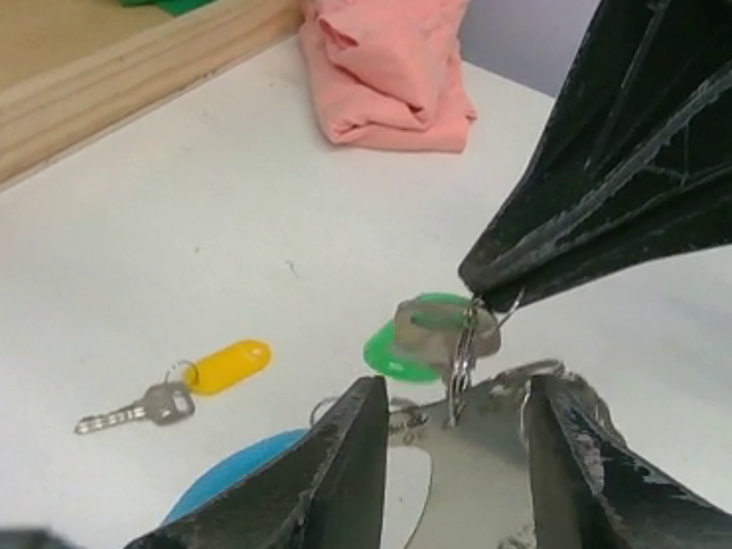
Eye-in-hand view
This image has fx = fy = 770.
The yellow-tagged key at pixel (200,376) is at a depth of 15.7 inches.
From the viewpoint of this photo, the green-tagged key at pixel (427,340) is 6.8 inches away.
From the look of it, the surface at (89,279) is 17.5 inches from the camera.
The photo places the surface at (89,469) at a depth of 14.0 inches.
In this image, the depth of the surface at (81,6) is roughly 27.2 inches.
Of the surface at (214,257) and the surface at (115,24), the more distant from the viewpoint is the surface at (115,24).
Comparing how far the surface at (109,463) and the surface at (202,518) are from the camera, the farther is the surface at (109,463).
